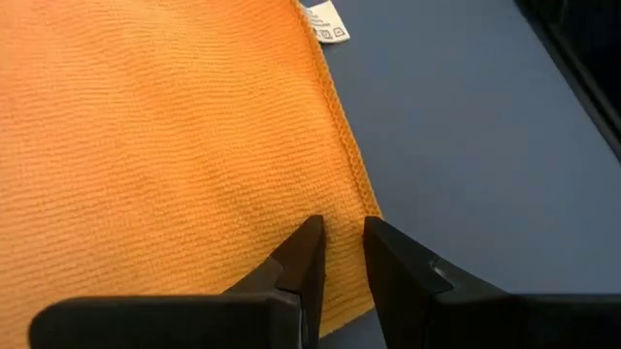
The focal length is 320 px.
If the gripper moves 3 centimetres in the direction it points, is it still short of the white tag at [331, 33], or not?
Yep
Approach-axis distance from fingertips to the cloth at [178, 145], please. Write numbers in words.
One centimetre
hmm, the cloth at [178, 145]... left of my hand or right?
Left
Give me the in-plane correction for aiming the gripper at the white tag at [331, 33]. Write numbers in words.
Zero centimetres left, seven centimetres up
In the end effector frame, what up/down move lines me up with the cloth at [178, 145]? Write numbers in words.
Three centimetres up
